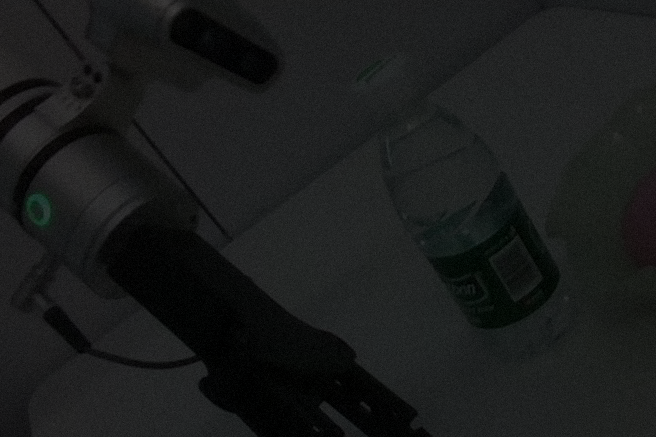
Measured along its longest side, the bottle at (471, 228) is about 7.1 inches.
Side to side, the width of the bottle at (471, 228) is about 2.3 inches.
